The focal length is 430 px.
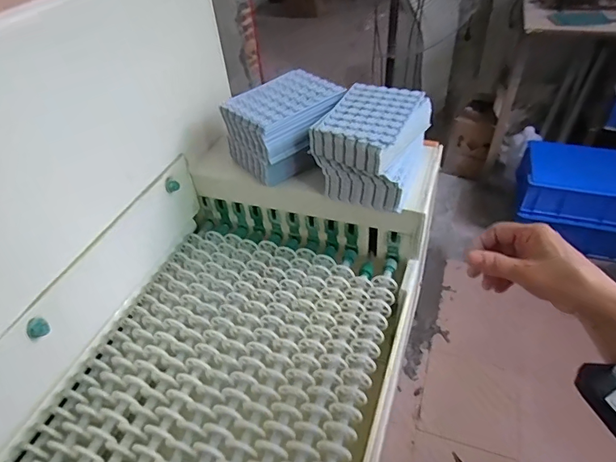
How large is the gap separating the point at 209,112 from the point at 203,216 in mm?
194

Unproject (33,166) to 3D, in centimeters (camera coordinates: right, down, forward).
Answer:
(-40.6, -9.4, 63.0)

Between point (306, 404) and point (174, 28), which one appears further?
point (174, 28)

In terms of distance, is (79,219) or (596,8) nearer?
(79,219)

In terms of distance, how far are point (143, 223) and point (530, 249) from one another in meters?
0.593

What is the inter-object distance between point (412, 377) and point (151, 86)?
126.8cm

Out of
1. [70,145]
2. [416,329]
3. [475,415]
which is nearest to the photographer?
[70,145]

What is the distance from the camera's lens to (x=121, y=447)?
515 mm

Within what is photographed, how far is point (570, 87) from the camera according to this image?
220.5 cm

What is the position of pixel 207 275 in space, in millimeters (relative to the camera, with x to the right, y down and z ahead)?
(-168, 75, 714)

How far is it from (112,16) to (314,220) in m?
0.445

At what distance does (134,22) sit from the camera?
26.40 inches

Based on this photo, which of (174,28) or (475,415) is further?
(475,415)

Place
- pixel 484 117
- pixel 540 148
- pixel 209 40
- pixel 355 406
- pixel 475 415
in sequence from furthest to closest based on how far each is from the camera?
pixel 484 117 > pixel 540 148 > pixel 475 415 > pixel 209 40 > pixel 355 406

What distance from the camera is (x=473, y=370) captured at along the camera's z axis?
1.537m

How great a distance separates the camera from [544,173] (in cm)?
175.6

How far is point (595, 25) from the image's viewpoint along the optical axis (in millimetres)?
1518

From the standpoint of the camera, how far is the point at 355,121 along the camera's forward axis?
0.617 metres

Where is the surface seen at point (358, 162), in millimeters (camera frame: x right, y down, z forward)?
(71, -97, 604)

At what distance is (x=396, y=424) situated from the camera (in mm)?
1396

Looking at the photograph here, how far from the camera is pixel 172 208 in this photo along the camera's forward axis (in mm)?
775

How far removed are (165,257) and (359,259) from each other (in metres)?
0.342

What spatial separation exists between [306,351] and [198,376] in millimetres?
150
